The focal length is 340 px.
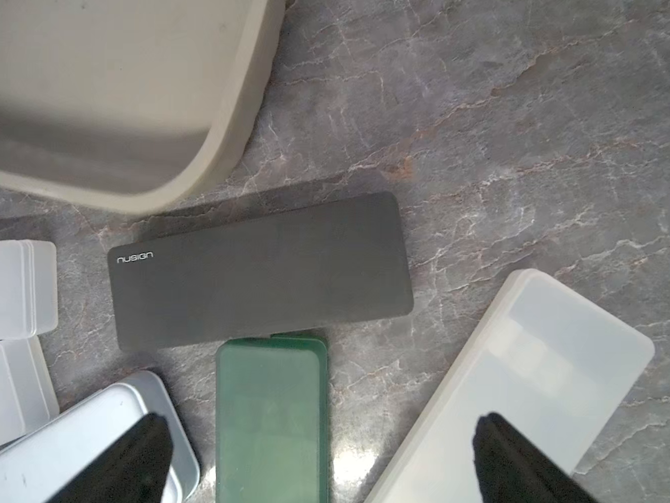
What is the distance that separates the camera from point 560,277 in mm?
207

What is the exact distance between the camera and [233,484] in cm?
20.4

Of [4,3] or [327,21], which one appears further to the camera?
[4,3]

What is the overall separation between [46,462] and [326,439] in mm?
189

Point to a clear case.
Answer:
[511,393]

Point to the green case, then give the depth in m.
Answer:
[271, 446], 0.201 m

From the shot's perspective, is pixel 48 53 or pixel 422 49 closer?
pixel 422 49

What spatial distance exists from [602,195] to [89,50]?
359 millimetres

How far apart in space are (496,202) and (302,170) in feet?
0.406

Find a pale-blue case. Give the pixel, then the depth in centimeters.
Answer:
(57, 461), 21.6 centimeters

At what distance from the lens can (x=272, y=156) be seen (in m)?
0.230

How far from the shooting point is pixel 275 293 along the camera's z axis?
0.204 meters

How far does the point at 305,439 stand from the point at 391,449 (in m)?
0.059

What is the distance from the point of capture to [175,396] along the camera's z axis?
9.44 inches

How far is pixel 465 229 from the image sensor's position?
21.3 cm

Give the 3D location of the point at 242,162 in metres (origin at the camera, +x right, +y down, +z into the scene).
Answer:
(-0.065, -0.059, 0.233)

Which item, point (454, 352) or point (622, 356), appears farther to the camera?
point (454, 352)

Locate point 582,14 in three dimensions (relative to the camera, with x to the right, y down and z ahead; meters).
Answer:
(0.146, -0.130, 0.204)

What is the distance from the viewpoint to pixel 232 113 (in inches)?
6.45

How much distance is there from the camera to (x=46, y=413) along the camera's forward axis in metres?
0.248
